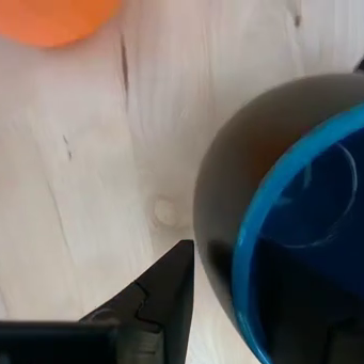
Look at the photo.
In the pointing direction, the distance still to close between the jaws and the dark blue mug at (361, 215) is 0.052 m.
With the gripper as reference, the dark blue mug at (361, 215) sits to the right.
